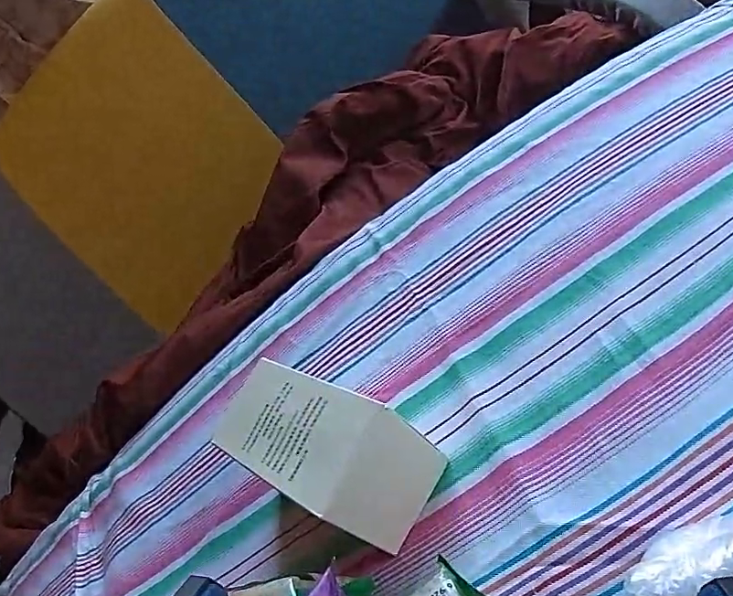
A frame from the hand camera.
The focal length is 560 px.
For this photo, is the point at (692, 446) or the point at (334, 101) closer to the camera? the point at (692, 446)
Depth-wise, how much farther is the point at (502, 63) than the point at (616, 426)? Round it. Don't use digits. thirty-four centimetres
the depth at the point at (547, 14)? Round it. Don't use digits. sixty-two centimetres
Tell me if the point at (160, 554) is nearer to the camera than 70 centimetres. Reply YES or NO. YES
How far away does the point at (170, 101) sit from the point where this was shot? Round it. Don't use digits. eighty-two centimetres
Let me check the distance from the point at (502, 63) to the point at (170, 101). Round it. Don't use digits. fifty-three centimetres
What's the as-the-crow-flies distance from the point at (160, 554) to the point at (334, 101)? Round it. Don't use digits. forty-four centimetres
